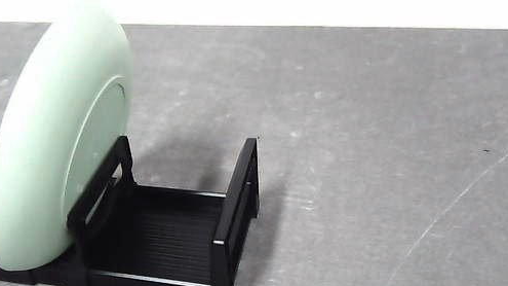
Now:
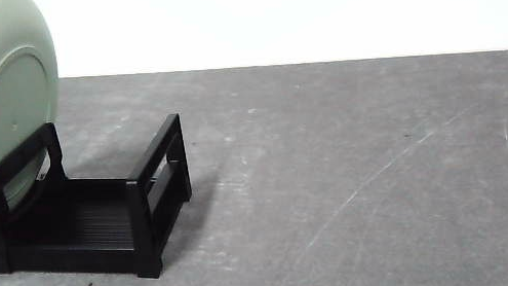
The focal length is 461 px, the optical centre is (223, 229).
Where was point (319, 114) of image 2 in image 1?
[392, 108]
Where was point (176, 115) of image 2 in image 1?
[254, 140]
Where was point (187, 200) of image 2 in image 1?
[255, 216]
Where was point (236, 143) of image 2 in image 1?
[303, 141]
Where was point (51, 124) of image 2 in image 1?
[124, 137]
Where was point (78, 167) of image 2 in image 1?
[141, 158]
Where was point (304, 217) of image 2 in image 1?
[376, 254]
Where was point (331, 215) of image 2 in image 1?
[405, 254]
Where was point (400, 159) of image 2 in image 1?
[479, 185]
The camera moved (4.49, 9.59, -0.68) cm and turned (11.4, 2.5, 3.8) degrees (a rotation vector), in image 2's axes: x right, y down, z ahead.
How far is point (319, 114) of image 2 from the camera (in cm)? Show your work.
Match in image 1: (392, 108)
Lens distortion: small
With the camera's turn undone = (392, 108) rotated by (-11.4, -2.5, -3.8) degrees = (359, 194)
Disparity in y = 194 - 114 = 80 px
Pixels from centre = 194 - 229 = -35 px
Depth = (focal length · move down - pixels from centre · move ahead) / disparity = (461 · 9.59 - (-35) · (-0.68)) / 80 = (4420.99 - 23.8) / 80 = 4397.19 / 80 = 55.0 cm
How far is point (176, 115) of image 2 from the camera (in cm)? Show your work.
Match in image 1: (254, 140)
Lens distortion: small
With the camera's turn undone = (254, 140) rotated by (-11.4, -2.5, -3.8) degrees = (231, 232)
Disparity in y = 232 - 115 = 117 px
Pixels from centre = 232 - 229 = 3 px
Depth = (focal length · move down - pixels from centre · move ahead) / disparity = (461 · 9.59 - 3 · (-0.68)) / 117 = (4420.99 - (-2.04)) / 117 = 4423.03 / 117 = 37.8 cm
